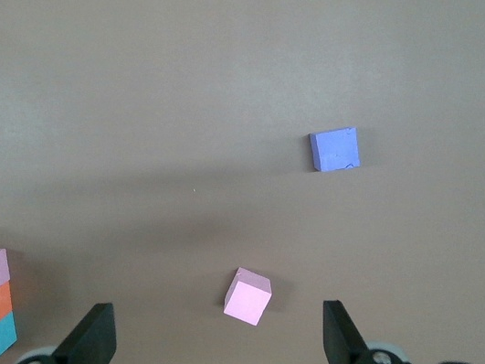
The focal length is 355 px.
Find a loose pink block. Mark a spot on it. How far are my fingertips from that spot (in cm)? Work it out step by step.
Where the fingertips would meet: at (219, 305), depth ≈ 16.4 cm
Loose pink block: at (247, 296), depth ≈ 56.9 cm
Forward = object depth - fingertip depth = 56.9 - 16.4 = 40.5 cm
Right of the fingertips ≈ 1.8 cm
Down from the fingertips ≈ 13.3 cm
Straight-line distance = √(forward² + right² + down²) = √(40.5² + 1.8² + 13.3²) = 42.7 cm
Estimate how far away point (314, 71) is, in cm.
57.7
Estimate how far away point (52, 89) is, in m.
0.588
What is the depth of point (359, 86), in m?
0.579
